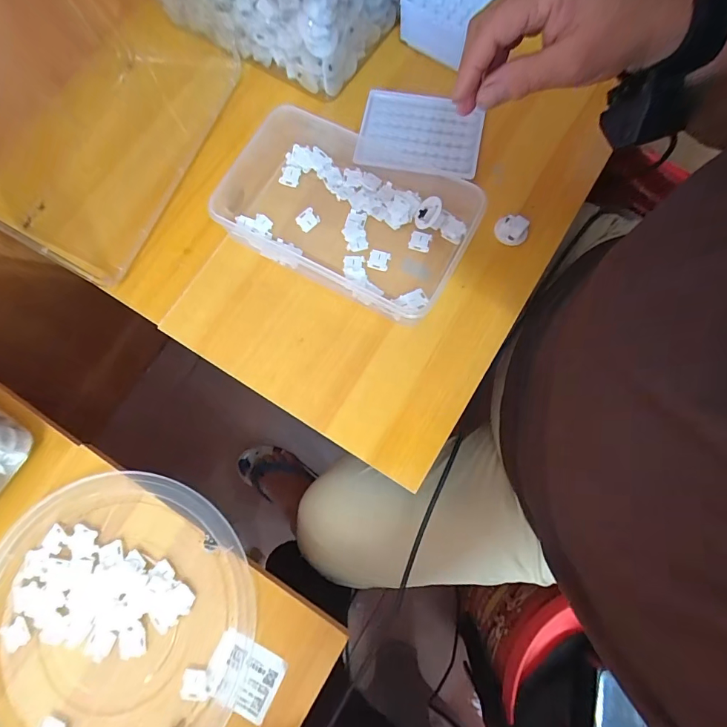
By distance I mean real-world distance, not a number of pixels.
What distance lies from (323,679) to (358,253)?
37.9cm

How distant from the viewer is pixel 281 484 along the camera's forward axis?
0.815 metres

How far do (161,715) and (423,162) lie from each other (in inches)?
21.83

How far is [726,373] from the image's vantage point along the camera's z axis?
19.8 cm

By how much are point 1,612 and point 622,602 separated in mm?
469

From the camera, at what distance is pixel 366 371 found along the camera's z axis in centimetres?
39.5

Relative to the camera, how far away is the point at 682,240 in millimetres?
238

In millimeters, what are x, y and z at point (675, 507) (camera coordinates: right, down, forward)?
(156, 72, 206)

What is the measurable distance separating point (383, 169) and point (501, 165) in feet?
0.441

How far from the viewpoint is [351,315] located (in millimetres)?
405

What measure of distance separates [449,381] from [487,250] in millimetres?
140

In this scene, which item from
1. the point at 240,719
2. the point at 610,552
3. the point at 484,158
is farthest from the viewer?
the point at 484,158

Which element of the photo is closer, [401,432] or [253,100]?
[401,432]

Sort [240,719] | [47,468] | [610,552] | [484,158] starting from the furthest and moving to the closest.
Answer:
[484,158] > [47,468] > [240,719] > [610,552]

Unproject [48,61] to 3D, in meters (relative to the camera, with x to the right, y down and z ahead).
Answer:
(-0.345, -0.330, 0.452)

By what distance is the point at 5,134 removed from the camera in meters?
0.419

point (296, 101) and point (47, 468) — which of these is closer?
point (47, 468)

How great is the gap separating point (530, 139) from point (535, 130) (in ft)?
0.034

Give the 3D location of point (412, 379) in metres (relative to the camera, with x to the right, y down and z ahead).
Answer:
(0.047, 0.015, 0.394)

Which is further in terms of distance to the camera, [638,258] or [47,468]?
[47,468]

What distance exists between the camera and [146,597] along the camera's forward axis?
0.342 m

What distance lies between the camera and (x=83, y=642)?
13.35 inches

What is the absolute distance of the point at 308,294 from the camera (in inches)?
16.29
